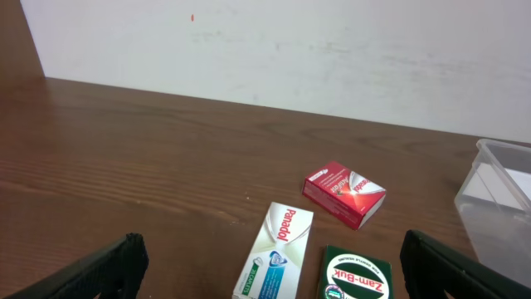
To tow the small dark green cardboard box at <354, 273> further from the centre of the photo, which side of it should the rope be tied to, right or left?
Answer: right
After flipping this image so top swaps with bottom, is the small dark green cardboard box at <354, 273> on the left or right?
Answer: right
